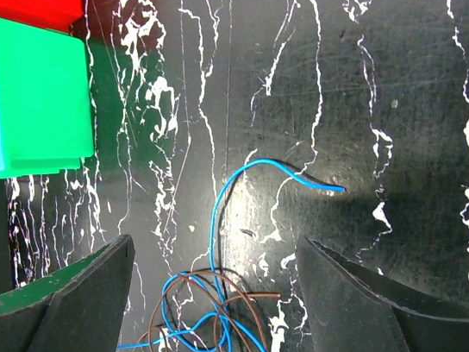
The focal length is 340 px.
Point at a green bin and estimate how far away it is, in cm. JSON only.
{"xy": [31, 69], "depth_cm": 25.5}
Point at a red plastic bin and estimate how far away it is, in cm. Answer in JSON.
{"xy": [53, 9], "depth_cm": 27.2}
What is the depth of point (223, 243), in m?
0.217
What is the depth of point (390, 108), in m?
0.147
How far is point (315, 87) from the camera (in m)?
0.168
